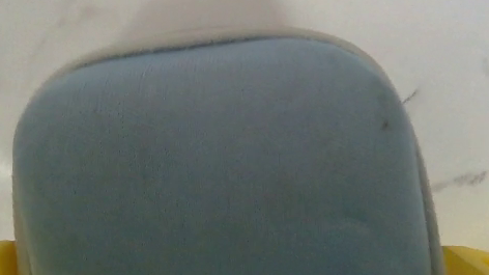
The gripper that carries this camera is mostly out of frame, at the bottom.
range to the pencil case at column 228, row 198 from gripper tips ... 2.6 centimeters
